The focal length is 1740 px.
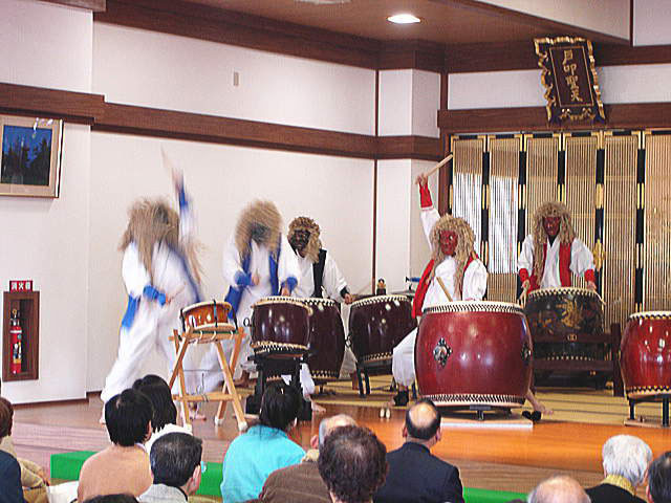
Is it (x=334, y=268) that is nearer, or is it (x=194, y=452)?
(x=194, y=452)

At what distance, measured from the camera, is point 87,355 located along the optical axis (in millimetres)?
12676

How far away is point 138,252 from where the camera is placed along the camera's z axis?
10760mm

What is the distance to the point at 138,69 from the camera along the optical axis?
13272 mm

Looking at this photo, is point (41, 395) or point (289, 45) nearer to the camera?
point (41, 395)

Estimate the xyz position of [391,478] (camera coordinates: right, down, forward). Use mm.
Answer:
(202, 819, 6286)

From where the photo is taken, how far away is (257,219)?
40.1 ft

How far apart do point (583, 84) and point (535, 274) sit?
6.13 ft

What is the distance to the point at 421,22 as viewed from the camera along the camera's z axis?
1476 cm

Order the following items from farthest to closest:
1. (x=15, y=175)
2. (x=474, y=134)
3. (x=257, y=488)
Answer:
(x=474, y=134) > (x=15, y=175) > (x=257, y=488)

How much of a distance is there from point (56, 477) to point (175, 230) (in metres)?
1.81

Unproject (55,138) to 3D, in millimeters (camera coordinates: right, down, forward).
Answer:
(-1897, -763, 11792)

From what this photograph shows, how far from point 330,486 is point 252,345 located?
6840 millimetres

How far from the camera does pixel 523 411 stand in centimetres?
1146

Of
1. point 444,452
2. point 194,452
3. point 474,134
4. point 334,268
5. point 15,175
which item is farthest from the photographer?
point 474,134

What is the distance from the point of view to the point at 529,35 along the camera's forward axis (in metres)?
15.2

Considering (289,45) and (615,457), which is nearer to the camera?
(615,457)

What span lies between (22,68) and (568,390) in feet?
17.2

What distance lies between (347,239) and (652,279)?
2.78 metres

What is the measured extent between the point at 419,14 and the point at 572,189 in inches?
89.8

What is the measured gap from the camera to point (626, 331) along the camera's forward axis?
1106cm

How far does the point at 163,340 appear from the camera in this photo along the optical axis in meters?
11.1

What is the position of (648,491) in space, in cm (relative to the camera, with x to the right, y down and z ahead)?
(89, 68, 494)
